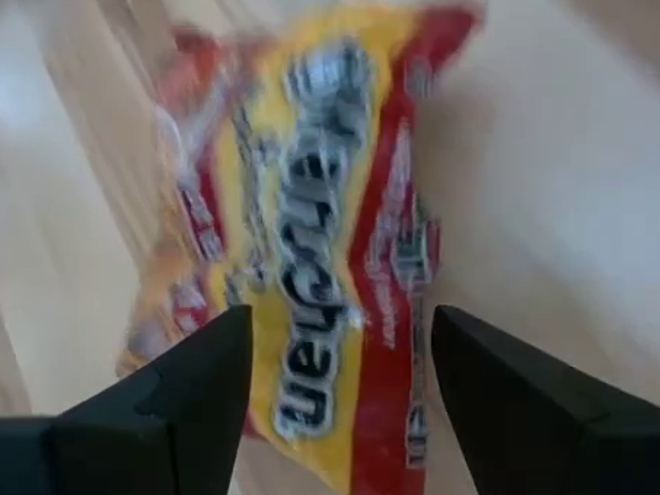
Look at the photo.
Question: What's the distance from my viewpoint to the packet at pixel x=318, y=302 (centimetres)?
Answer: Around 11.5 cm

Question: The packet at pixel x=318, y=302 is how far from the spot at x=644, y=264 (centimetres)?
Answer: Around 9.0 cm

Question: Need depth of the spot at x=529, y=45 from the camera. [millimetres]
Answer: Around 152 mm

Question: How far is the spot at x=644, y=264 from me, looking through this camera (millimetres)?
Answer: Around 133 mm

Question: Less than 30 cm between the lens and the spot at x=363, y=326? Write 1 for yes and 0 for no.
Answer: 1

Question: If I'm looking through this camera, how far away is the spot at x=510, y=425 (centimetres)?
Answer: Around 7.7 cm

